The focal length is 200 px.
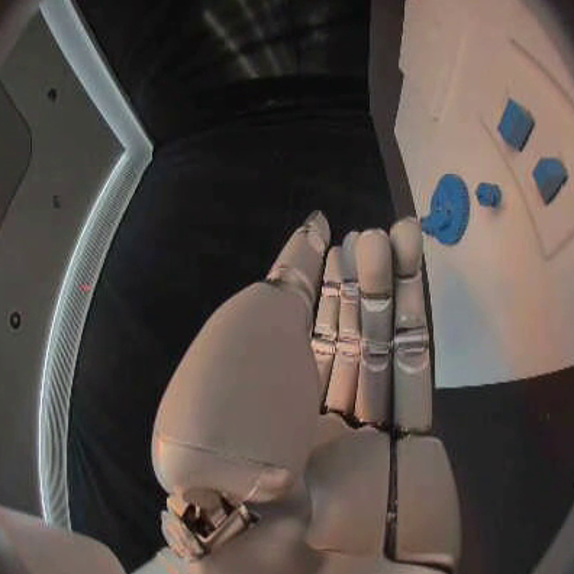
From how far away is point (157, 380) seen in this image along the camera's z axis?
632 mm

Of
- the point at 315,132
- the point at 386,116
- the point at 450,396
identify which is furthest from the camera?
the point at 315,132

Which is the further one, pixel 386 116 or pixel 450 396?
pixel 386 116

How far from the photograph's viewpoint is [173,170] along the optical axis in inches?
44.10

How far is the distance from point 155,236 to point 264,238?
646mm

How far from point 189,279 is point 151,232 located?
453mm

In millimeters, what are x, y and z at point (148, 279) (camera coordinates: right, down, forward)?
(-675, -37, 817)

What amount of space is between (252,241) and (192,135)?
110.5cm

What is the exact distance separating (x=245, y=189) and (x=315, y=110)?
23.21 inches

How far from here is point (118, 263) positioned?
3.047ft

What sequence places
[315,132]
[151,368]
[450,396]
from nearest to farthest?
1. [450,396]
2. [151,368]
3. [315,132]

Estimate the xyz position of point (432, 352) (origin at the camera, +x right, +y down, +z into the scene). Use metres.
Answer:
(0.182, 0.064, 0.199)

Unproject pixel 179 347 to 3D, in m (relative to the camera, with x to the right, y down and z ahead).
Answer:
(-0.408, 0.179, 0.659)

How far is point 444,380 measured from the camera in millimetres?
166

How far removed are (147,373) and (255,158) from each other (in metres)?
0.97

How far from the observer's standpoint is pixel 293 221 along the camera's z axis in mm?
748

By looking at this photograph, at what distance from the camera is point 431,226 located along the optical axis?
0.19 metres

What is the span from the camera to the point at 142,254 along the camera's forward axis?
0.89m

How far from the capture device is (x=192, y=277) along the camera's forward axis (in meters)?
0.76

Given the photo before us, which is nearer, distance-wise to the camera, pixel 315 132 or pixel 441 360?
pixel 441 360

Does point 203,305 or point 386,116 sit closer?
point 386,116

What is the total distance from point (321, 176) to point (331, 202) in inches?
5.44

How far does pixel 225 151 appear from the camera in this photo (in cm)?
104.7
